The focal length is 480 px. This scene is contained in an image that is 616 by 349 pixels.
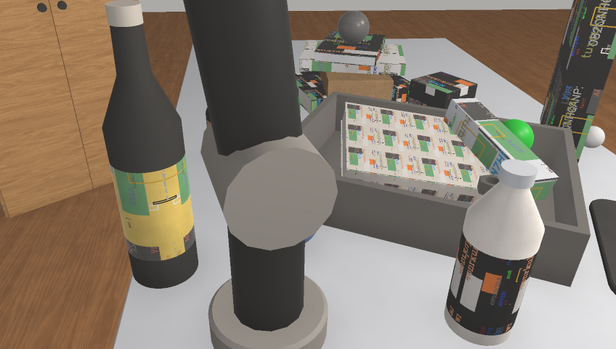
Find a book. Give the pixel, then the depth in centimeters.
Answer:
(350,51), 96.7 centimeters

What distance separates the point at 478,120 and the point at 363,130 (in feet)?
0.536

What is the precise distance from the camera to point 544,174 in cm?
60.8

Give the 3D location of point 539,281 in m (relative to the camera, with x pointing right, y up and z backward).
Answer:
(0.272, -0.125, -0.568)

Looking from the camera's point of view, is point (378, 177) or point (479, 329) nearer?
point (479, 329)

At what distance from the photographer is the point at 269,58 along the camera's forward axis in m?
0.322

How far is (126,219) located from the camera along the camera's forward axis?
0.504 m

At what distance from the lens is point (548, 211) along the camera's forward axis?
68.9 centimetres

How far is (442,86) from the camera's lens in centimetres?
90.0

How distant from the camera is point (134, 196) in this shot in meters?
0.483

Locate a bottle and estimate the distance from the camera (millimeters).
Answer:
(147, 159), 464 millimeters

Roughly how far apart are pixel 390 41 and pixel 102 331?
3.813ft

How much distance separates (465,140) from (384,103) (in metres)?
0.190

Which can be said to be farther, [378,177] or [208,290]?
[378,177]

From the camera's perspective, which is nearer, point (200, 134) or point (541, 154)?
point (541, 154)

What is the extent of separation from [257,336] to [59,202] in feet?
5.237

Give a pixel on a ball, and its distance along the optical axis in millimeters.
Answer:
[595, 137], 852 millimeters

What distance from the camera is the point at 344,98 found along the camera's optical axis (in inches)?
34.43

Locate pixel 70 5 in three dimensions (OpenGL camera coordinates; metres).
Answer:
(-0.768, 0.547, -1.563)

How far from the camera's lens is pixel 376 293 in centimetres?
54.5
